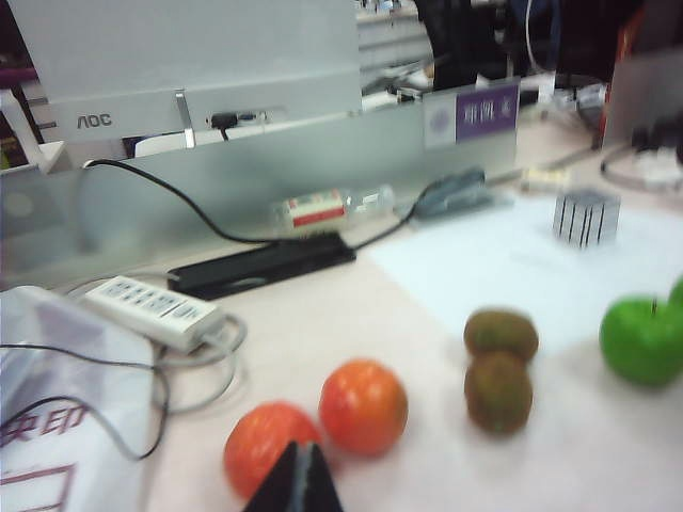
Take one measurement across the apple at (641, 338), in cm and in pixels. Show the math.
Real size ≈ 8.0 cm
Edge pixels: (641, 297), (641, 383)
Size in the image = 383 − 297 = 86 px
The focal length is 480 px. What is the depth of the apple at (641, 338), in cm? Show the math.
Depth = focal length × real size / size in the image = 480 × 8.0 / 86 = 44.7 cm
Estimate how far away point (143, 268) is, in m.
0.745
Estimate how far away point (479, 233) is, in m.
0.738
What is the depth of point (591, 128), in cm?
106.7
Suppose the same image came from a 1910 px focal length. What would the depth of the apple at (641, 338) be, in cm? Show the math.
Depth = focal length × real size / size in the image = 1910 × 8.0 / 86 = 177.7 cm
